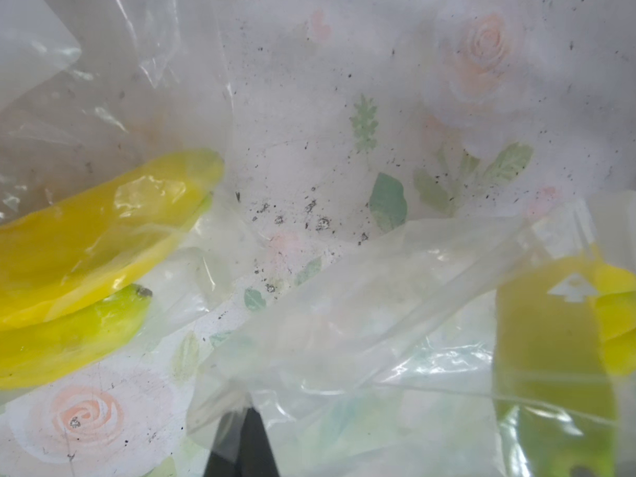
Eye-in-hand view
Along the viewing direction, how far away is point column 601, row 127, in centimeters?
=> Approx. 36.8 centimeters.
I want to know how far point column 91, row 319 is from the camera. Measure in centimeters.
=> Approx. 14.1 centimeters.
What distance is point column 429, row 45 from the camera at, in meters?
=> Approx. 0.261 meters.
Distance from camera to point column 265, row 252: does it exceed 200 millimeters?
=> Yes.
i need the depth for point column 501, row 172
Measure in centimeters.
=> Approx. 32.4 centimeters.
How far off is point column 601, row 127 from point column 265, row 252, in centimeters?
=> Approx. 32.4 centimeters.
